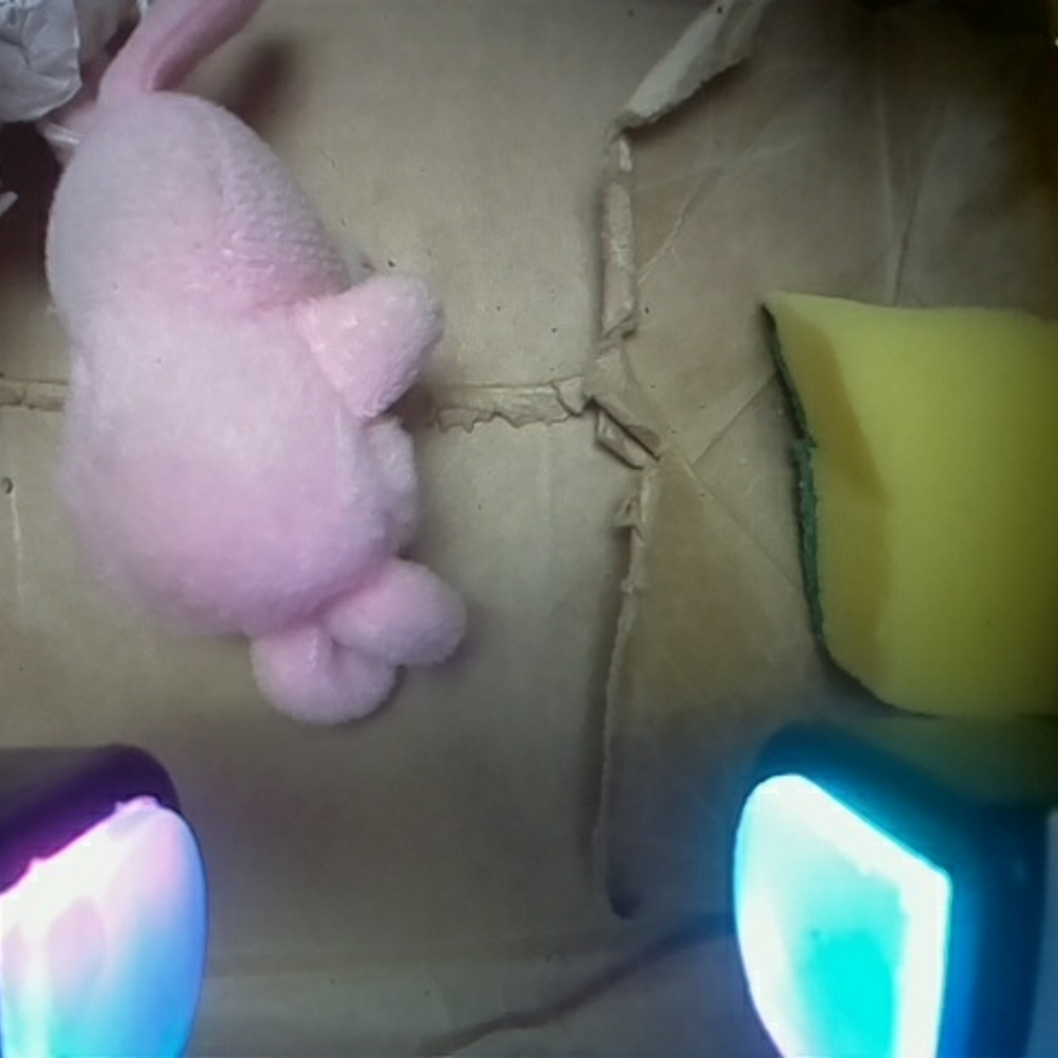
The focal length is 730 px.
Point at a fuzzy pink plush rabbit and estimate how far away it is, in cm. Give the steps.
Position in the image: (223, 474)
Edge pixels: (71, 376), (431, 346)
Apparent span = √((431 - 71)² + (376 - 346)²) = 361 px
Physical span ≈ 4.0 cm
Depth = focal length · physical span / apparent span = 730 · 4.0 / 361 = 8.1 cm
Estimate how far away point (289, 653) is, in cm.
9.3
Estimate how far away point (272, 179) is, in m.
0.080
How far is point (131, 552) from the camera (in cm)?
7.8
